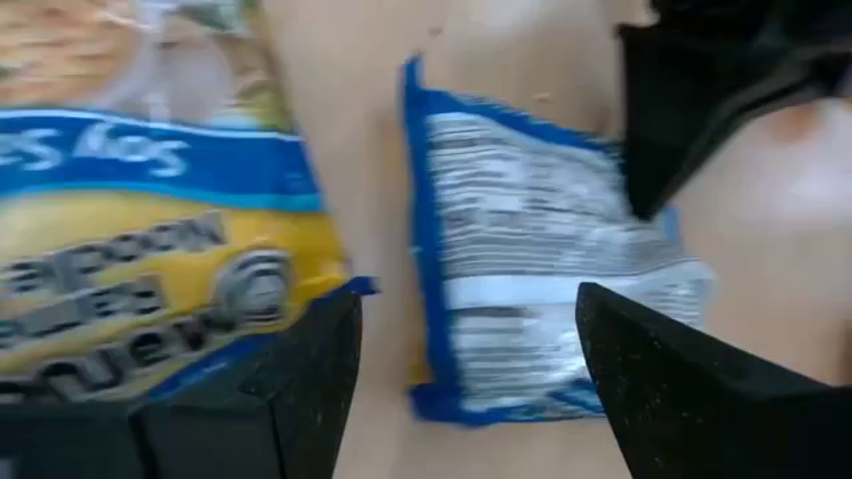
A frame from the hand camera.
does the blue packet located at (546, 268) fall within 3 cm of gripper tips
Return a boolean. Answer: False
